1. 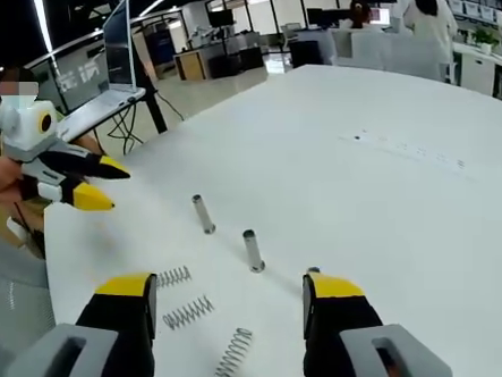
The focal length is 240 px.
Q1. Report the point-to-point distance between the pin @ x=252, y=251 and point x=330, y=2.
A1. Approx. 662.6 cm.

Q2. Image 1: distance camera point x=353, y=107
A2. Approx. 55.3 cm.

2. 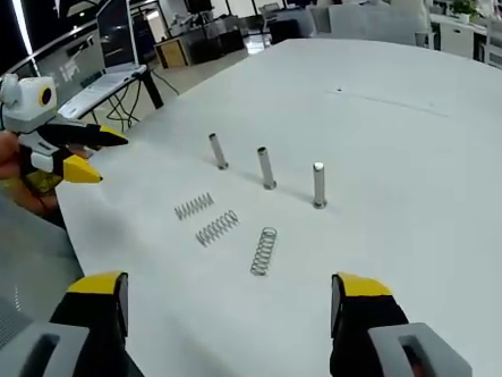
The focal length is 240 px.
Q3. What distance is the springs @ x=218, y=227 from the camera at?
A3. Approx. 28.7 cm.

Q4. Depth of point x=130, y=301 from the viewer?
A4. Approx. 22.8 cm.

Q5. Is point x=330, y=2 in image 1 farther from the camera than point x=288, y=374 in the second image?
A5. Yes.

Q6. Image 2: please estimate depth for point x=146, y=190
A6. Approx. 37.6 cm.

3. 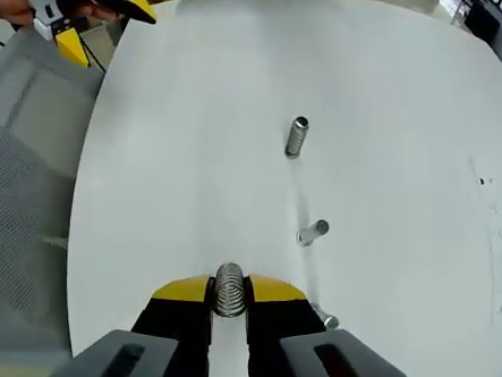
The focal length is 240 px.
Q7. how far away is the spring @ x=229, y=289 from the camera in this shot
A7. Approx. 10.8 cm.

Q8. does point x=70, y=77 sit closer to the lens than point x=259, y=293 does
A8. No.

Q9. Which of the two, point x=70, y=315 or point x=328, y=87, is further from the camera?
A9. Point x=328, y=87.

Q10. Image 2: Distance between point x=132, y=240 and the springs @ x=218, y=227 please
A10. Approx. 12.8 cm.

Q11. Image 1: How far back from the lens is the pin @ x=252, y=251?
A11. Approx. 23.6 cm.

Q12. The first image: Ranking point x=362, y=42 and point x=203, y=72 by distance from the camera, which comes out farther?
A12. Point x=203, y=72.

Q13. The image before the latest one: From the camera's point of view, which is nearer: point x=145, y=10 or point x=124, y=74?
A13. Point x=124, y=74.

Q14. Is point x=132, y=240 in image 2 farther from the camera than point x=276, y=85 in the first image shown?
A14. No.

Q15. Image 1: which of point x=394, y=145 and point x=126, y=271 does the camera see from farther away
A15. Point x=394, y=145.

